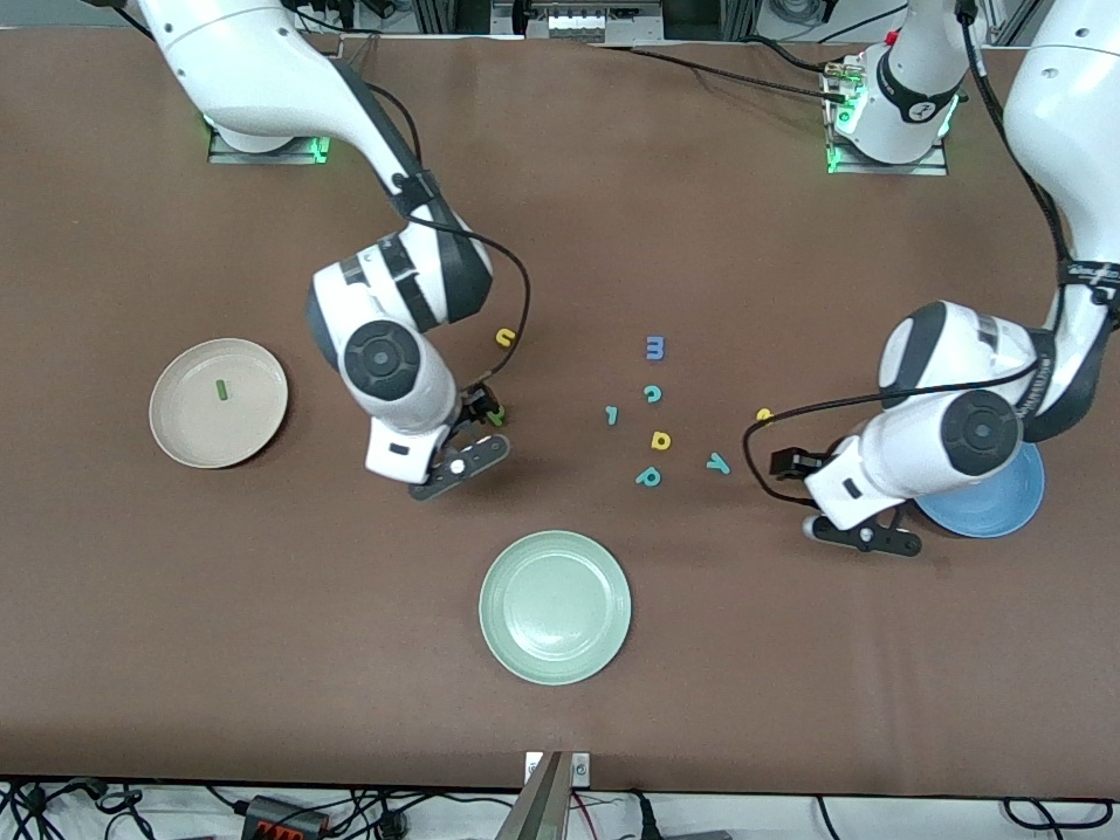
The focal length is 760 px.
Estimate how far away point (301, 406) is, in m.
1.12
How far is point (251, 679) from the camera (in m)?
1.00
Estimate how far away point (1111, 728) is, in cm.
98.2
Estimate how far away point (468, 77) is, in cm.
130.8
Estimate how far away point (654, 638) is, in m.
1.02
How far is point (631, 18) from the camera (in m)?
2.22
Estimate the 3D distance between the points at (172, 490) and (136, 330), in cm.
26.9
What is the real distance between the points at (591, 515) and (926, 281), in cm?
64.0
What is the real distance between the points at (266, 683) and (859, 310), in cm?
100.0
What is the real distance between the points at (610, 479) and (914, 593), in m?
0.44
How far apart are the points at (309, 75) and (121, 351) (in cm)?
70.1
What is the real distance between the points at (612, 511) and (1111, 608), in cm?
68.2
